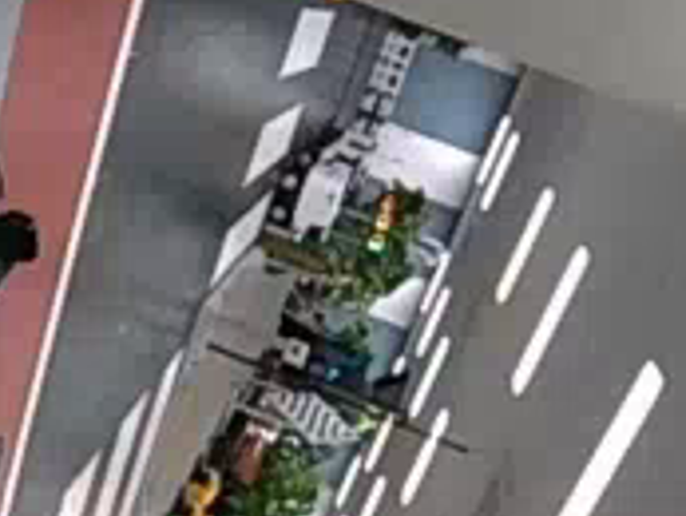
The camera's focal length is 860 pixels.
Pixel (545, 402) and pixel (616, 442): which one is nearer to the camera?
Pixel (616, 442).
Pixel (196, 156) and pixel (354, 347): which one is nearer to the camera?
Pixel (196, 156).
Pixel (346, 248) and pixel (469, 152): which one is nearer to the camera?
Pixel (346, 248).
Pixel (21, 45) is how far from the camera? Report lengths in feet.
8.4 feet.
